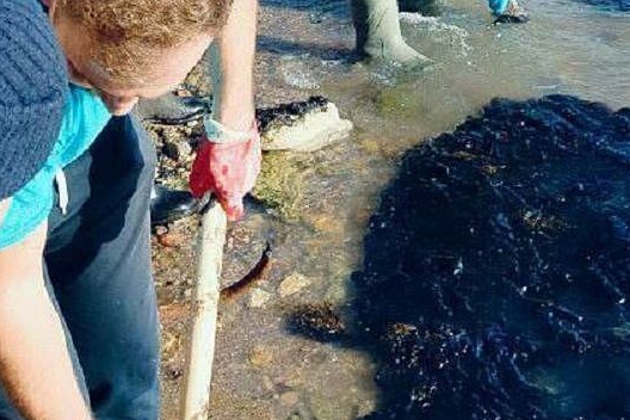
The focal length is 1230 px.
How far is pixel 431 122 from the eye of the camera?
17.7 feet

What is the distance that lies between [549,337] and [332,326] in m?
0.74

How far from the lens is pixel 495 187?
4.89 m

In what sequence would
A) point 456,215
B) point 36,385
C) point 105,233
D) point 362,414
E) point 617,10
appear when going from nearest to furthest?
point 36,385, point 105,233, point 362,414, point 456,215, point 617,10

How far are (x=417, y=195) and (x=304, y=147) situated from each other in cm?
54

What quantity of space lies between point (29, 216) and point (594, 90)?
391 centimetres

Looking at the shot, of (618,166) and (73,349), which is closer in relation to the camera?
(73,349)

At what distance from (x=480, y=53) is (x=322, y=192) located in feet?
5.23

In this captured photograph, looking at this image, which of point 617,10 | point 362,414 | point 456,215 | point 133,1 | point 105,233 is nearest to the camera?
point 133,1

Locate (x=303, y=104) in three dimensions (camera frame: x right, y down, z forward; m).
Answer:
(-0.05, -0.45, 5.21)

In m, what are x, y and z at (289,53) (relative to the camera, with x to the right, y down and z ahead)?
(-0.13, -0.77, 6.05)

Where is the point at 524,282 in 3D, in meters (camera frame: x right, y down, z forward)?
(0.75, 0.26, 4.40)

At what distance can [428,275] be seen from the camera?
4442 millimetres

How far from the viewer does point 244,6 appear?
313 centimetres

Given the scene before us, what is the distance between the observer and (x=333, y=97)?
559 centimetres

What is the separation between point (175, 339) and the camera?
4.05m

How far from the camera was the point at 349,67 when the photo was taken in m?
5.86

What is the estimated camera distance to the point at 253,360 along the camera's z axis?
4027 millimetres

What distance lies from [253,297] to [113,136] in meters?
1.39

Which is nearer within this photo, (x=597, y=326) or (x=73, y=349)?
(x=73, y=349)

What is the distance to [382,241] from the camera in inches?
181

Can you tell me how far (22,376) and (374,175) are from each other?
2676mm

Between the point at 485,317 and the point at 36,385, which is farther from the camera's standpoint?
the point at 485,317
